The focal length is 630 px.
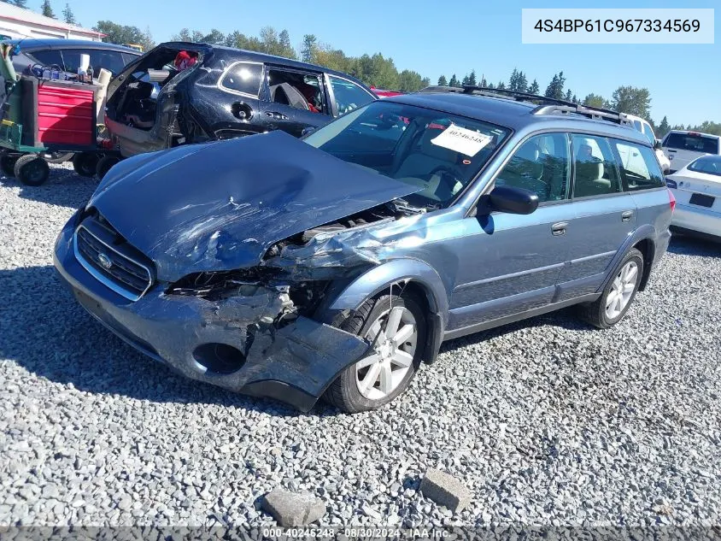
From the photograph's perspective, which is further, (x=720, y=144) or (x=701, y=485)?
(x=720, y=144)

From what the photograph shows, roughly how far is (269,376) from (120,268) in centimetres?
98

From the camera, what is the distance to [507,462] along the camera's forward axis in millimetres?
3497

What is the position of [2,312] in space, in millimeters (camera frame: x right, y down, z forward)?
(-2310, 270, 4064)

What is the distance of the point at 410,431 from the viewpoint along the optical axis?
3584mm

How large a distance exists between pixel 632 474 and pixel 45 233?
5285mm

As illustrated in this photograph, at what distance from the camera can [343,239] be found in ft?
11.0

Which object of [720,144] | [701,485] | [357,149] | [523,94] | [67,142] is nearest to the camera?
[701,485]

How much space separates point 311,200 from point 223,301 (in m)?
0.79

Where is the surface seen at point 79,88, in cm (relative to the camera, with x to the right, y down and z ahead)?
(-353, -229, 792)

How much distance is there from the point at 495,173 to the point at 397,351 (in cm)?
137

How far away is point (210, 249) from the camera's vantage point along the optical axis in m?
3.21

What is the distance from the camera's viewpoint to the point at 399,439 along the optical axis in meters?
3.48

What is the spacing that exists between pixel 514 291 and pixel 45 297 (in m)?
3.28

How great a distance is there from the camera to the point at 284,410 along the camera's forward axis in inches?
139

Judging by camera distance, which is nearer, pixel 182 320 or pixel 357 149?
pixel 182 320

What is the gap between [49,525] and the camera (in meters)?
2.46

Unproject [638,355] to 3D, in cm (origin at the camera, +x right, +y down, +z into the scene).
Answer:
(240, 74, 543)

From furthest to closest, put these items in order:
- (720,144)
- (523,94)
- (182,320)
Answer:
(720,144) > (523,94) > (182,320)

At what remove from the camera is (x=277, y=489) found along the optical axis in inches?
114

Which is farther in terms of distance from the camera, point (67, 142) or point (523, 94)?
point (67, 142)

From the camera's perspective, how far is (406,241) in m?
3.59

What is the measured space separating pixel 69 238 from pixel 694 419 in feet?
14.3
